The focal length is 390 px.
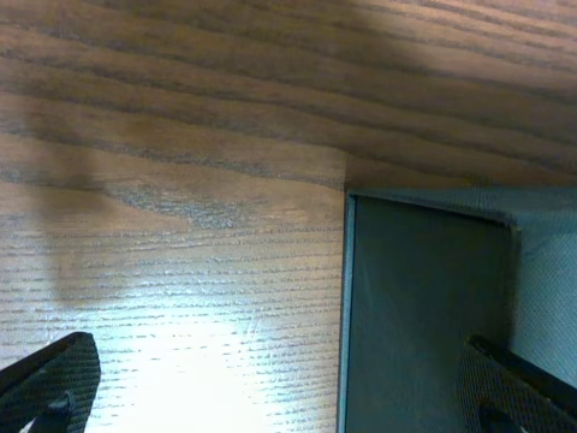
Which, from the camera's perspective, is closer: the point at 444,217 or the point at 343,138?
the point at 444,217

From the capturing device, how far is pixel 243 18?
0.138 meters

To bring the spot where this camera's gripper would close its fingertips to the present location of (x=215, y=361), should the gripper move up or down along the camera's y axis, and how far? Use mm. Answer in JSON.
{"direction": "down", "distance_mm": 24}

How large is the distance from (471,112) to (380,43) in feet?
0.173

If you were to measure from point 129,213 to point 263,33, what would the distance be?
8.1 centimetres

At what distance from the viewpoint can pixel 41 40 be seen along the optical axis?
11.9 cm

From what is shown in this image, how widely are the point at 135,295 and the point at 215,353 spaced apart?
3.9 centimetres

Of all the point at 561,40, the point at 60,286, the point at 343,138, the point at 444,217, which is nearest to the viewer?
the point at 444,217

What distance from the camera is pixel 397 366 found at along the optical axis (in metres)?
0.130

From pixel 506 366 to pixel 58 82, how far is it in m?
0.144

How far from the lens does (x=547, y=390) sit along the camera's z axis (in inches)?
2.62

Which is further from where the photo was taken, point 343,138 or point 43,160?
point 343,138

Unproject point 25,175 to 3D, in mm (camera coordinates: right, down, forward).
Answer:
(-86, -14, 123)

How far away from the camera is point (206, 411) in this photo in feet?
0.509

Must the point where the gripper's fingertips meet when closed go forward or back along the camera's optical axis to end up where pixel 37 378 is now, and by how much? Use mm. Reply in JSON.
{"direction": "back", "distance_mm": 22}

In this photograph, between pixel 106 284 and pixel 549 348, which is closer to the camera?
pixel 549 348

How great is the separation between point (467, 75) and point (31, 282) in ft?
0.618

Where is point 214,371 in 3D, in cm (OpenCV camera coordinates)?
(-2.9, 6.1, 15.4)

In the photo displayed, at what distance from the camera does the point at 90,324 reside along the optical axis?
0.136 meters

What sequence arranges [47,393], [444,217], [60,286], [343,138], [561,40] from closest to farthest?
1. [47,393]
2. [444,217]
3. [60,286]
4. [343,138]
5. [561,40]

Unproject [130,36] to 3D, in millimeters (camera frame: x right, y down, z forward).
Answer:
(-53, -60, 127)

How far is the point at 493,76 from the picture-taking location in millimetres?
174

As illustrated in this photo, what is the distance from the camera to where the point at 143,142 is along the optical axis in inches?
5.25

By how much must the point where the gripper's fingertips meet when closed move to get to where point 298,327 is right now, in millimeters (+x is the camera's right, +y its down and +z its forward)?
(9, 12, 68)

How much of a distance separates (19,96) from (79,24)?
0.030 m

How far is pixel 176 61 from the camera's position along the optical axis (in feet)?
0.435

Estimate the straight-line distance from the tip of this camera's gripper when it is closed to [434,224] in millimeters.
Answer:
57
